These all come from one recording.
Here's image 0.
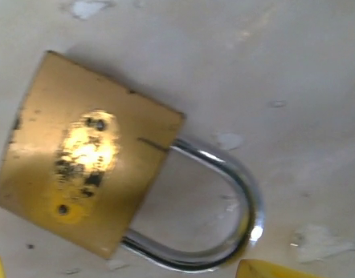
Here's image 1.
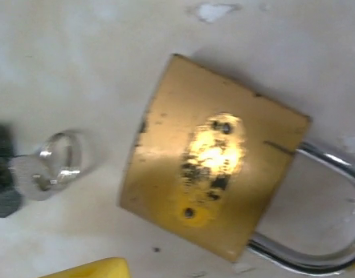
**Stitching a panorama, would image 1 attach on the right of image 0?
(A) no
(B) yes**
A

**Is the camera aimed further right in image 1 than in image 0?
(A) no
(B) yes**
A

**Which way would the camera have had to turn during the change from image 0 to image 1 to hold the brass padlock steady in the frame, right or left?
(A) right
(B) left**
A

